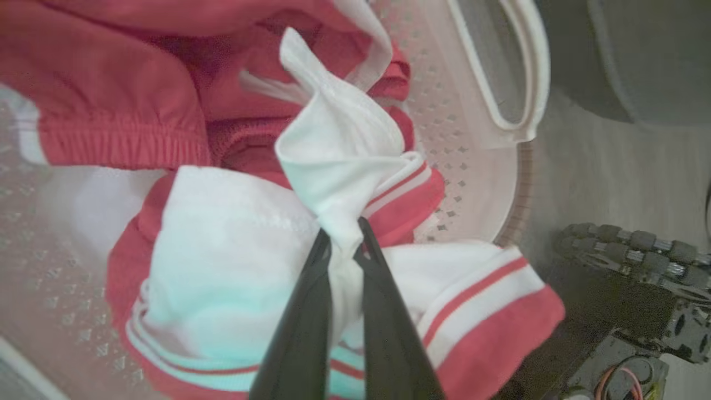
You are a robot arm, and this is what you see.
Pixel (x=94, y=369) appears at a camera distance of 13.2cm.
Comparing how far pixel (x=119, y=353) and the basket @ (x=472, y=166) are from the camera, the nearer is pixel (x=119, y=353).
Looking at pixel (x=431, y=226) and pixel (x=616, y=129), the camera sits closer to pixel (x=431, y=226).
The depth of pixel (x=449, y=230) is 21.1cm.
